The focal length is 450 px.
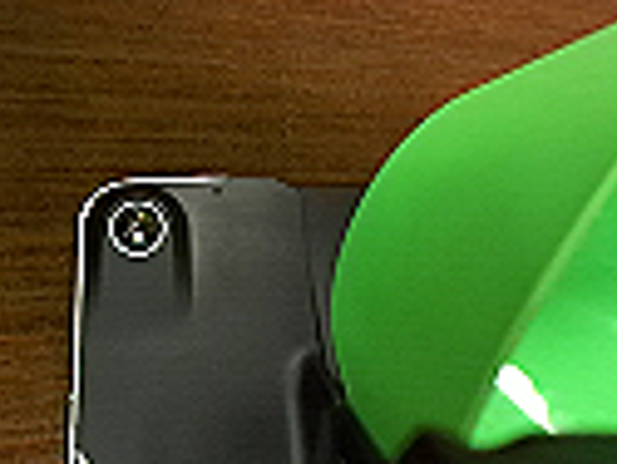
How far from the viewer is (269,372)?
433 mm

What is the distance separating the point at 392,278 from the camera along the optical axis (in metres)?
0.110

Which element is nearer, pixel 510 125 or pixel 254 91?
pixel 510 125

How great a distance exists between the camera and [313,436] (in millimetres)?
418

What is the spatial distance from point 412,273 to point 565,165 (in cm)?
3.8

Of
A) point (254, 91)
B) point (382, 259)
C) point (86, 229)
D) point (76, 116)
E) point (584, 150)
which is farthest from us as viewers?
point (254, 91)

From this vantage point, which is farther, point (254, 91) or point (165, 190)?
point (254, 91)

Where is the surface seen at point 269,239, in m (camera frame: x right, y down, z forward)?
(-0.043, 0.008, 0.479)

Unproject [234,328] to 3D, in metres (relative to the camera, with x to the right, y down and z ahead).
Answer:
(-0.073, 0.095, 0.438)

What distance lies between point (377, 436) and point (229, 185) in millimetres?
403

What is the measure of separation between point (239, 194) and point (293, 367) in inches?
7.51

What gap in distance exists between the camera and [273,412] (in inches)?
16.68

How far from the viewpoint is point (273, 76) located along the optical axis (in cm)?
72.7

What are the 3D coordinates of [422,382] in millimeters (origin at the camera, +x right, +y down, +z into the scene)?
(24, 32, 96)

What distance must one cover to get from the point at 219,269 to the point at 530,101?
0.384 meters

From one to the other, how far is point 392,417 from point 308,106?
664 mm

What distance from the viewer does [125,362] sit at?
401 millimetres

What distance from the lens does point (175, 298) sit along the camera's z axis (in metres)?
0.429

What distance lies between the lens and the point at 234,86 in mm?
668

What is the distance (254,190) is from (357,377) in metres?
0.394

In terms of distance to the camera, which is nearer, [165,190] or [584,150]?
[584,150]

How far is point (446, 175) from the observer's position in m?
0.108

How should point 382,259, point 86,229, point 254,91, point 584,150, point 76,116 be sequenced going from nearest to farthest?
point 584,150, point 382,259, point 86,229, point 76,116, point 254,91
